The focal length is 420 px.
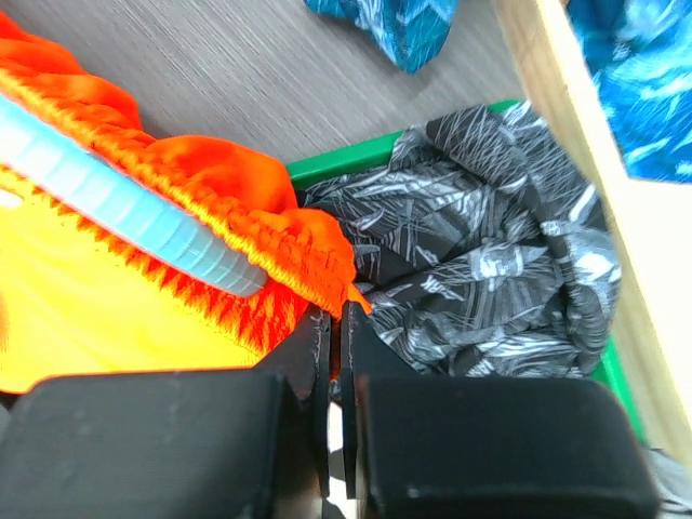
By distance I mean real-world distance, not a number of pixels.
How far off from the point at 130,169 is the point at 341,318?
0.080 meters

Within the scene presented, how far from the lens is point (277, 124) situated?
326 mm

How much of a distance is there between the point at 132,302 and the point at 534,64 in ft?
1.119

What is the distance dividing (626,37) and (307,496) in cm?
35.0

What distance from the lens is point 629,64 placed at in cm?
32.7

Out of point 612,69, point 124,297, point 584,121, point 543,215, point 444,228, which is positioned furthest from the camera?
point 612,69

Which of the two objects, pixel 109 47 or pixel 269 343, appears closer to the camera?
pixel 269 343

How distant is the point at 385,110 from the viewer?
0.335 metres

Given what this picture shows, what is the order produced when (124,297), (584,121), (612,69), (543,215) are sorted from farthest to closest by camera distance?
(612,69), (584,121), (124,297), (543,215)

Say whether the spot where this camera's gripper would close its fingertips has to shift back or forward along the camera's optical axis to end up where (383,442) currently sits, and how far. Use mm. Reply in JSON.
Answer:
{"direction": "back", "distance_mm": 107}

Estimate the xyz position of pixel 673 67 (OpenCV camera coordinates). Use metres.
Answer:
(0.259, -0.152, 0.334)

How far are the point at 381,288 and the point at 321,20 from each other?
22.8cm

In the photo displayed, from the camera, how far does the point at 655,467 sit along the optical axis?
0.030 meters

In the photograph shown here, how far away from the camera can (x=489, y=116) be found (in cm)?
21.1

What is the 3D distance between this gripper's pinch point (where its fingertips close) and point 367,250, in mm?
100

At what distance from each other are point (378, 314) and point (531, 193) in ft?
0.352

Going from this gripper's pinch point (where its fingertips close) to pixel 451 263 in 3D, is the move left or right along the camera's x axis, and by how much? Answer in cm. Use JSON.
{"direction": "right", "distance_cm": 6.0}

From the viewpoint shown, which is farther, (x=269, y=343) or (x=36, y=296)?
(x=36, y=296)

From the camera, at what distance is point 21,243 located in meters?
0.281

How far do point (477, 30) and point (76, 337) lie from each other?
38.1cm

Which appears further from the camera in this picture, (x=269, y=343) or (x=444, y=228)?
(x=444, y=228)

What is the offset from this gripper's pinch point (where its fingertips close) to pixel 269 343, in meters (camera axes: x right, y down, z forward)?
(-0.026, 0.014, 0.010)

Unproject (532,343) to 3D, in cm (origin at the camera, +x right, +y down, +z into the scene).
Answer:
(10.9, 5.0, 24.9)

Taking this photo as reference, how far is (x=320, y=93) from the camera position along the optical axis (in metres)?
0.331

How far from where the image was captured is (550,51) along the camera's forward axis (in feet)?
0.997

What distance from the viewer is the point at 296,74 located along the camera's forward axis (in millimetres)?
330

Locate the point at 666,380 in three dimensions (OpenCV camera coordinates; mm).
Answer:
(226, 86, 297)
